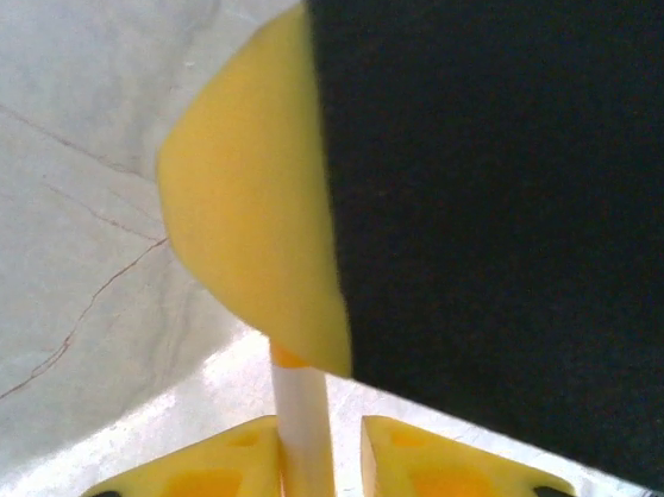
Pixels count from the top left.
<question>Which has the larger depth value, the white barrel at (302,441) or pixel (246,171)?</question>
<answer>The white barrel at (302,441).</answer>
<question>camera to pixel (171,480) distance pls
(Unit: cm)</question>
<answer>6.6 centimeters.</answer>
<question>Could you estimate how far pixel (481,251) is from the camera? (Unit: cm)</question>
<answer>4.0 centimeters.</answer>
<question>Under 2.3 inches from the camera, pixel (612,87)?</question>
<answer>Yes.</answer>
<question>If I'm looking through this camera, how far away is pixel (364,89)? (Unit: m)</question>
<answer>0.040 meters.</answer>
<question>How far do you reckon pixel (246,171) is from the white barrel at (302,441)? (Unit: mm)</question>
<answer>47 millimeters.</answer>
